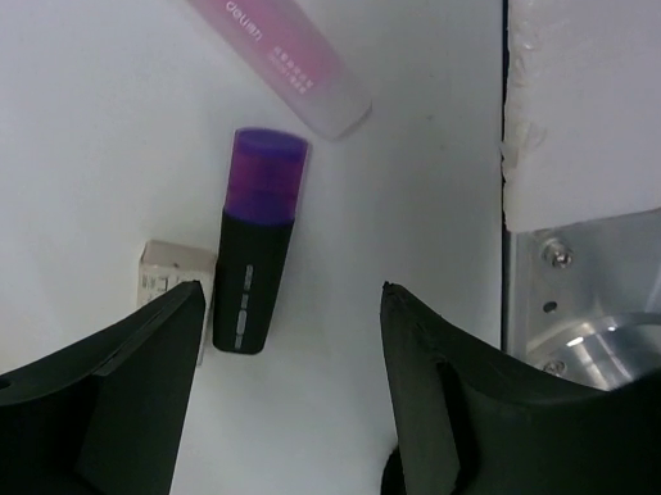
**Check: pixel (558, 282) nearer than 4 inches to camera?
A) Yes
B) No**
B) No

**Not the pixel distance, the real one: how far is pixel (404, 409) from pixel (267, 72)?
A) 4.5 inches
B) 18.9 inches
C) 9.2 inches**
A) 4.5 inches

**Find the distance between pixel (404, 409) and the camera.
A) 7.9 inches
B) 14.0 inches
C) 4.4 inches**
C) 4.4 inches

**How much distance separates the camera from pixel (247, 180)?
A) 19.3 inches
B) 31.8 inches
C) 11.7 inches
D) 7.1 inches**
D) 7.1 inches

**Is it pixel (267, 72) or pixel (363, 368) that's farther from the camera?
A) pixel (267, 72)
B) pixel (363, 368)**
B) pixel (363, 368)

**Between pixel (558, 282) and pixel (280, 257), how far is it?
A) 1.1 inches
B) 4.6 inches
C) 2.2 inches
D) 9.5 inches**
B) 4.6 inches

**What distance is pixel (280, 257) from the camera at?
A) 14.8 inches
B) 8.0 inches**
B) 8.0 inches

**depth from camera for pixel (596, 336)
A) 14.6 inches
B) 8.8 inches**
B) 8.8 inches

